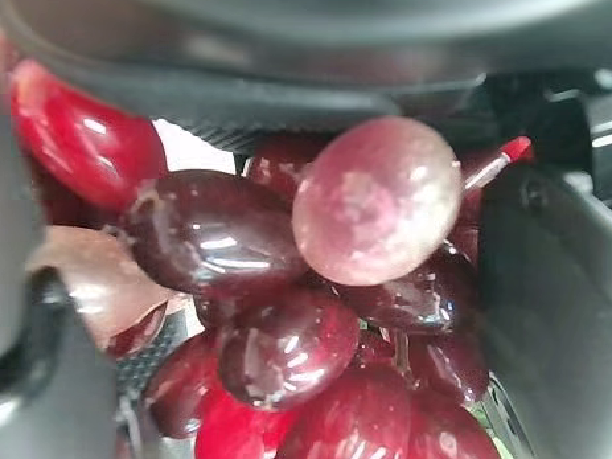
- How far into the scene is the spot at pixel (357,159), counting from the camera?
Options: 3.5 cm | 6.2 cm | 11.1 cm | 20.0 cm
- 6.2 cm
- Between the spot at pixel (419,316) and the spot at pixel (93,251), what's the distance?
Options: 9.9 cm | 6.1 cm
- 6.1 cm
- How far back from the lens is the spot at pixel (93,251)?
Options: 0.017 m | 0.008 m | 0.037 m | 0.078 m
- 0.078 m
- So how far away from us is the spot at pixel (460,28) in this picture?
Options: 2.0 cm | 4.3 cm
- 4.3 cm
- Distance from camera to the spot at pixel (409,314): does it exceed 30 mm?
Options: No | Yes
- Yes
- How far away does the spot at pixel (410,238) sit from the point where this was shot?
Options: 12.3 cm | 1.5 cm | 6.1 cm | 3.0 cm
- 6.1 cm
